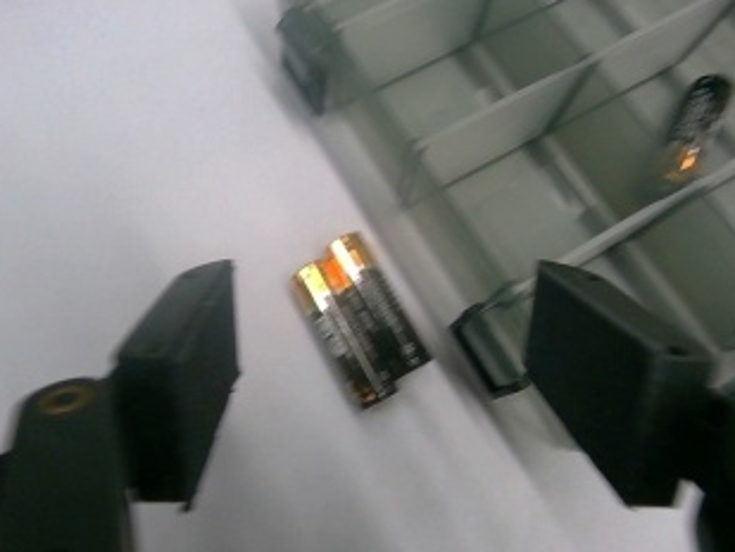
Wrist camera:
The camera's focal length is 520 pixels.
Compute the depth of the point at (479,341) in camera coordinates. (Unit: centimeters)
That's 14.9 cm.
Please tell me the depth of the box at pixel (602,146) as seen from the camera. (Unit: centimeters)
Roughly 17.3 cm.
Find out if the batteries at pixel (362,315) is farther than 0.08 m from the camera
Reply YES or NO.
YES
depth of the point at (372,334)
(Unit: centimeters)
Close to 16.2 cm.
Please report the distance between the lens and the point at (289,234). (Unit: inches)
Around 7.2 in.
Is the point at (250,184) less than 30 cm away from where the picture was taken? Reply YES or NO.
YES
